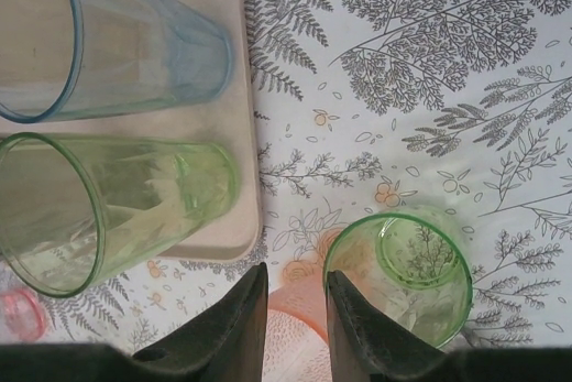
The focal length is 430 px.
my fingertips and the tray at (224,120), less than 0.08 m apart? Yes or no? No.
